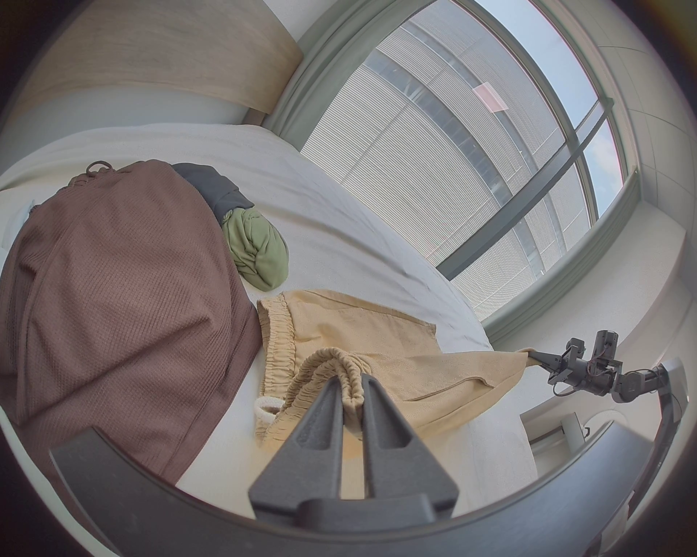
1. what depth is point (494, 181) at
1033 mm
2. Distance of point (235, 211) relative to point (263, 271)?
95 mm
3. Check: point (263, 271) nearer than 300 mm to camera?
yes
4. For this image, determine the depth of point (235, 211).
228 mm
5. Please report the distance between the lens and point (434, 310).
630 mm
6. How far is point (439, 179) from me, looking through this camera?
1079 mm
